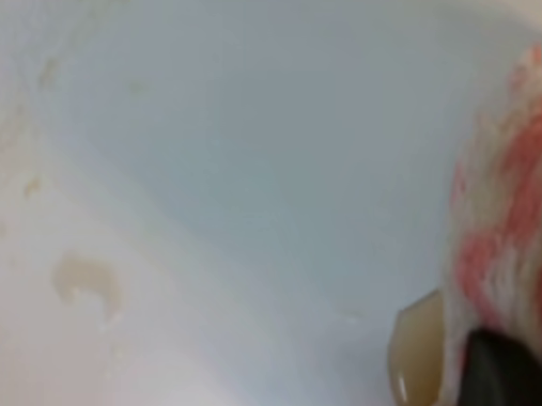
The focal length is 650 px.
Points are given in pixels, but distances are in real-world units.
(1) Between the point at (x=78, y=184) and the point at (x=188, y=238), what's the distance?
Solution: 0.034m.
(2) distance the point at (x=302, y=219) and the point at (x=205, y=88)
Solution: 0.037m.
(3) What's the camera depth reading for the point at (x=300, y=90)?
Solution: 0.136m.
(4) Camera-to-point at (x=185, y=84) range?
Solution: 0.147m.
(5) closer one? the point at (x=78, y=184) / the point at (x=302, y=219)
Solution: The point at (x=302, y=219).
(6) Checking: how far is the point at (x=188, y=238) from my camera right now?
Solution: 0.153m.
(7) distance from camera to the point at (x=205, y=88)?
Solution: 0.145m.
